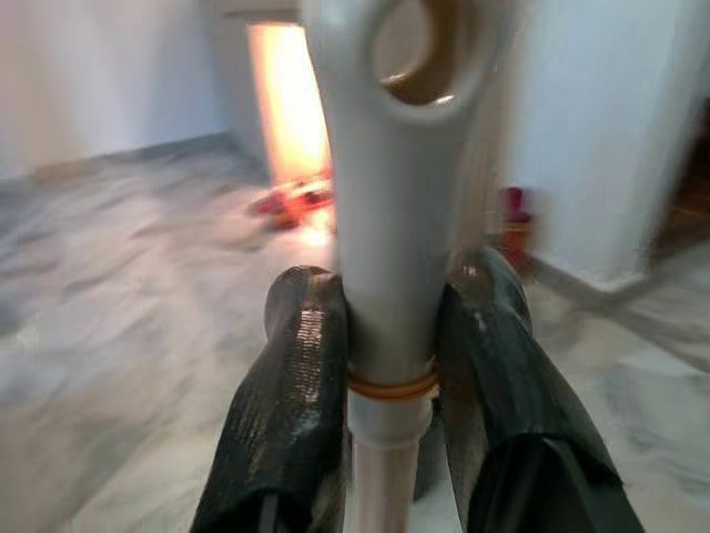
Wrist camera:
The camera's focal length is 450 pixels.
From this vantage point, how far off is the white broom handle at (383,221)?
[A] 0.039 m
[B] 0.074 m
B
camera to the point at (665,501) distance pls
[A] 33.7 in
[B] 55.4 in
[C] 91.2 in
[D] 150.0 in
A
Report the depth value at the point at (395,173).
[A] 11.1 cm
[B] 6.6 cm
B
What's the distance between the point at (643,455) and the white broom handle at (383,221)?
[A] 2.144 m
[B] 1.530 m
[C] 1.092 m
C
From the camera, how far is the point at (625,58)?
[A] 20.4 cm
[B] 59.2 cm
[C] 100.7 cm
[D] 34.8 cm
C
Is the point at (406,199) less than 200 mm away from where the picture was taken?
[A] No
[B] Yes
B
